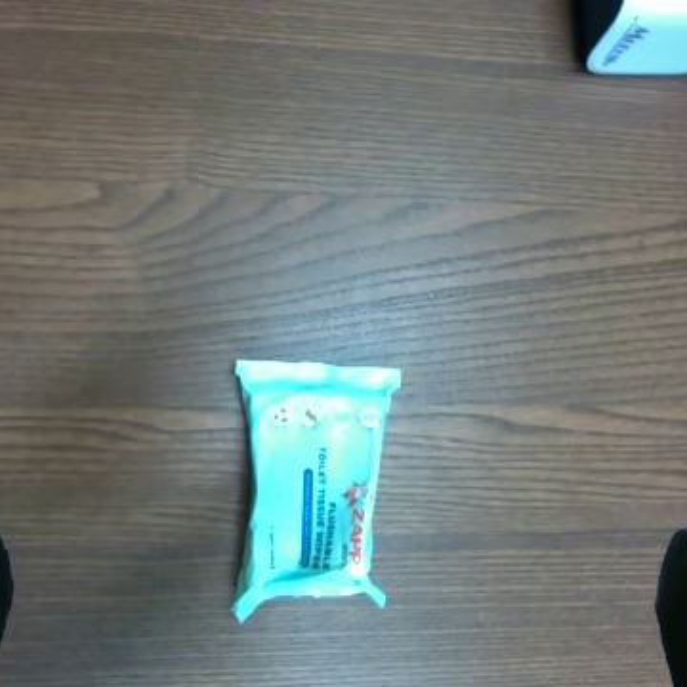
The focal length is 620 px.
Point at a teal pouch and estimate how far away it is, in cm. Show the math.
Pixel: (313, 403)
Opposite edges: (315, 595), (318, 364)
Apparent span = √((318 - 315)² + (595 - 364)²) = 231 px
Real span ≈ 11.9 cm
Distance = focal length × real span / apparent span = 620 × 11.9 / 231 = 31.9 cm
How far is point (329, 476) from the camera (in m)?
0.318
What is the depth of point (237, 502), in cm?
33.3
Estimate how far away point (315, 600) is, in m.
0.334
